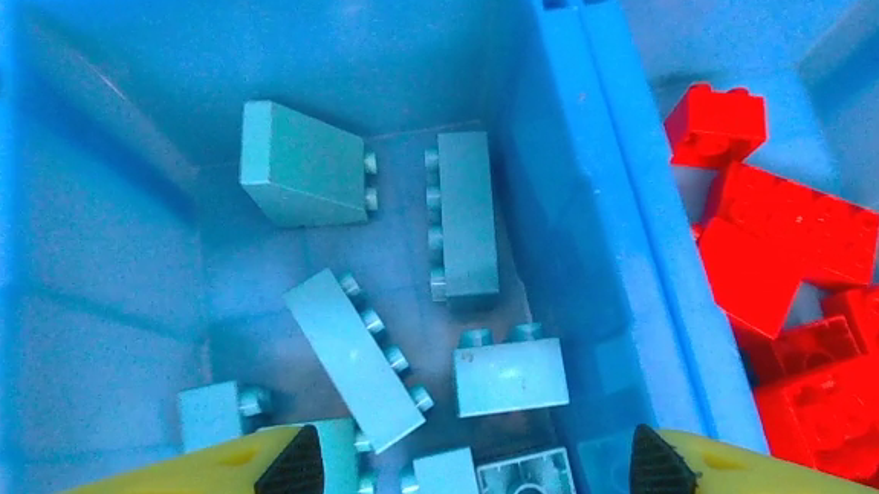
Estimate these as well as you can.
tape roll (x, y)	not found
pixel of the light blue legos	(x=353, y=357)
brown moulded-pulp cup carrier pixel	not visible
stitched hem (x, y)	not found
the red legos at (x=823, y=351) range from camera	21.6 cm
